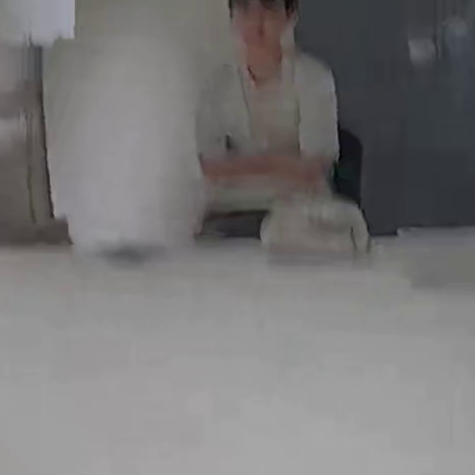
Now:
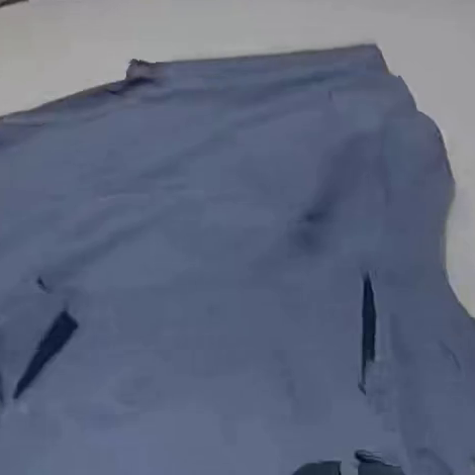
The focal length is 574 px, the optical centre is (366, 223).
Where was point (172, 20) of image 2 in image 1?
[241, 348]
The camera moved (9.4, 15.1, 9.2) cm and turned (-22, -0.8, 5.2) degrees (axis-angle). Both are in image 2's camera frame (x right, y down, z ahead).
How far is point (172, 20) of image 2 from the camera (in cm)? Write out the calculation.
Match in image 1: (241, 348)
Lens distortion: too large to triangulate
Depth ≈ 69.6 cm
